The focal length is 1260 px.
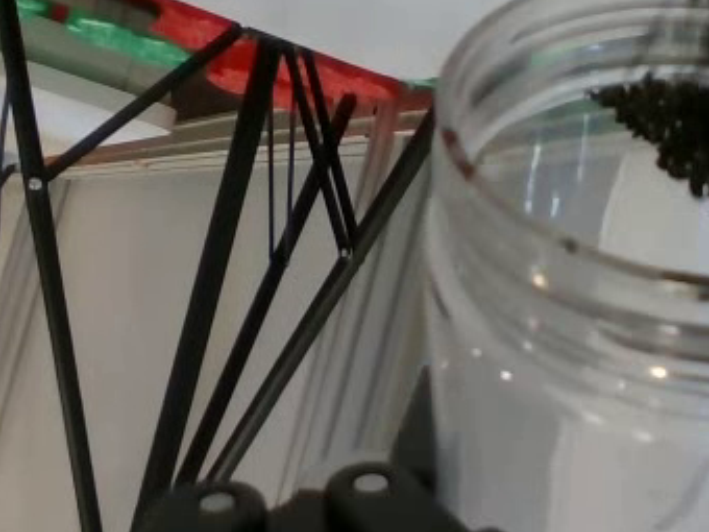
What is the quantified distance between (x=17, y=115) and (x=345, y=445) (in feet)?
1.378

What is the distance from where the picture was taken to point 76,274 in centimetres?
244.9

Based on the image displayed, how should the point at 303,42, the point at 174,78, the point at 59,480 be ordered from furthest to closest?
the point at 59,480 > the point at 174,78 > the point at 303,42

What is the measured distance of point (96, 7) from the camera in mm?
1023

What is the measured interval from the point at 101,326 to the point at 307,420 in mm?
1156

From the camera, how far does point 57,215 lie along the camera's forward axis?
270.3 centimetres

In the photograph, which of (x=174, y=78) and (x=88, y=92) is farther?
(x=88, y=92)

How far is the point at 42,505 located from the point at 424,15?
189.3 centimetres

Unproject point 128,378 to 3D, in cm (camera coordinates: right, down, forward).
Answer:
(-35.6, 17.7, 201.7)

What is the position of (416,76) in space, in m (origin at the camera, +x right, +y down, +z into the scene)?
(0.039, -0.122, 0.801)

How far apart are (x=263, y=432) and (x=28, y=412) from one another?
4.615ft

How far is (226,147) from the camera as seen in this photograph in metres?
1.622

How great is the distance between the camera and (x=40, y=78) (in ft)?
4.170

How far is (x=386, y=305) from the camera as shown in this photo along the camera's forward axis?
114.2cm

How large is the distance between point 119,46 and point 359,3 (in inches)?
23.50

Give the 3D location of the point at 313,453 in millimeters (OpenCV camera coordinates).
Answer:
(-36, 166, 1130)

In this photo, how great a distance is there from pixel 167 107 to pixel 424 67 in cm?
60.0

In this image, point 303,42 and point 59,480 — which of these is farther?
point 59,480

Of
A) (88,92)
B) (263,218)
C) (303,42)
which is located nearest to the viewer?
(303,42)

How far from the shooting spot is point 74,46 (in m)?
1.269

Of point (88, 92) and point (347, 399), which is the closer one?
point (347, 399)

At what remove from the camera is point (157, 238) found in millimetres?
2040

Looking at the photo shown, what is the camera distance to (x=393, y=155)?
3.736 feet
